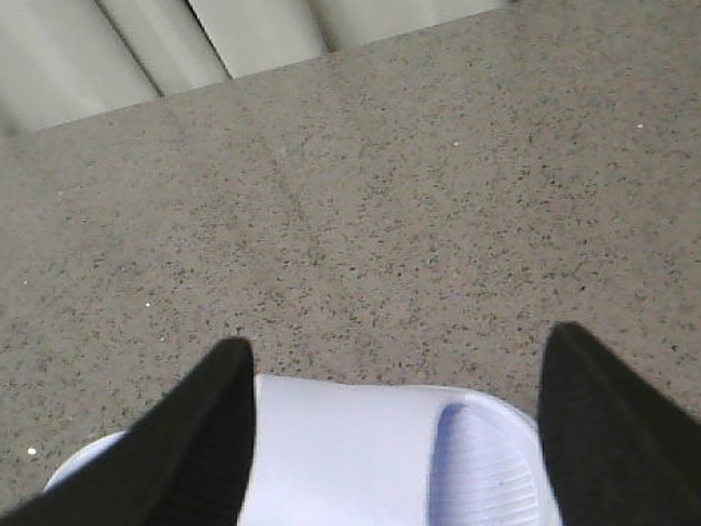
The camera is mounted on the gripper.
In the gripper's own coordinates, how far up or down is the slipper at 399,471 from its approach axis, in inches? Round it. It's 5 inches down in the gripper's frame.
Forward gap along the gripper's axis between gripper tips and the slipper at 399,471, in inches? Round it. 5 inches along the approach axis.
